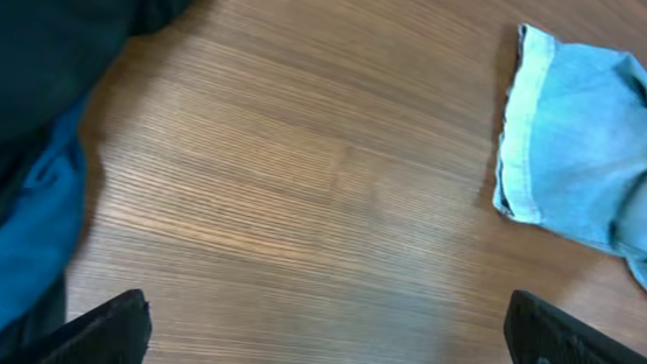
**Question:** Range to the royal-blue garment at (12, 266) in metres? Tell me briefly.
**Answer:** Estimated at 0.195 m.

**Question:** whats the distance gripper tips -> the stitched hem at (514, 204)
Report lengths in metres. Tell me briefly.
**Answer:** approx 0.308 m

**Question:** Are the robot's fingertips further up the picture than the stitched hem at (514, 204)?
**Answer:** No.

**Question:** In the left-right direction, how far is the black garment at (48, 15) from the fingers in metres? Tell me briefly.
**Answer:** That's 0.134 m to the left.

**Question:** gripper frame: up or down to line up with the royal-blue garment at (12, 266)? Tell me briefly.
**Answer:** Shift down.

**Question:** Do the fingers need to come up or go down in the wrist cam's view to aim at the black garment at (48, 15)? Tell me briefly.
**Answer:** The answer is up.

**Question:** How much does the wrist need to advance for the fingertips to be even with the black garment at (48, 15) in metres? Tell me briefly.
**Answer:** 0.122 m or so.

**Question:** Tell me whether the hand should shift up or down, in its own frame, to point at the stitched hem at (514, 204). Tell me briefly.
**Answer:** It's down in the gripper's frame.

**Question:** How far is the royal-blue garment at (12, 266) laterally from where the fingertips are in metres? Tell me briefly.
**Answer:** Approximately 0.166 m to the left.

